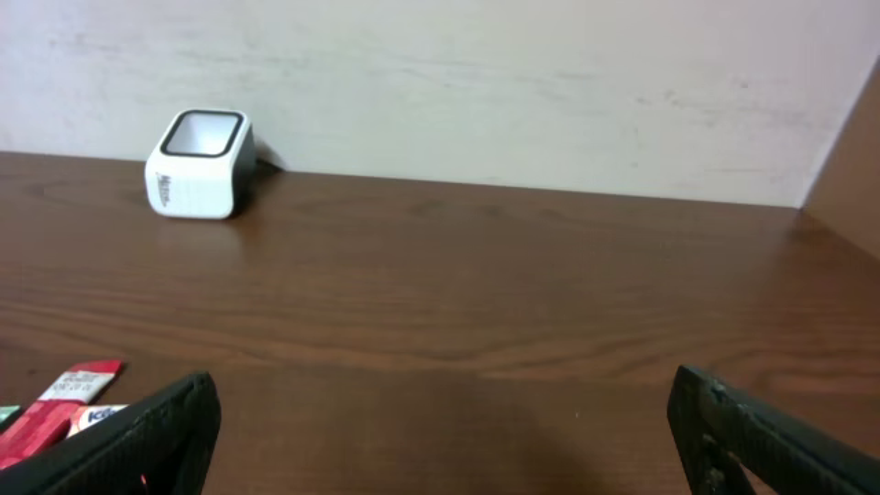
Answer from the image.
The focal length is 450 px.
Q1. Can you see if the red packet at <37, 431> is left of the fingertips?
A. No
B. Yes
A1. B. Yes

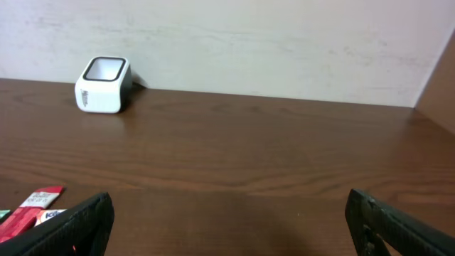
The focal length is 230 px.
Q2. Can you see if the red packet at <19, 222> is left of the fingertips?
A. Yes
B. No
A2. A. Yes

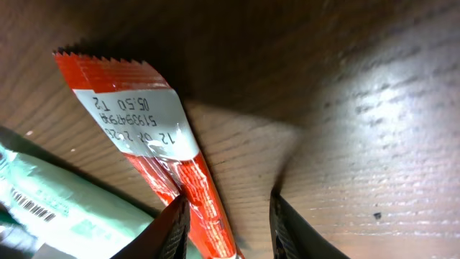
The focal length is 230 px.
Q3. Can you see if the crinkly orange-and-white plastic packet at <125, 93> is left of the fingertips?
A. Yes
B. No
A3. A. Yes

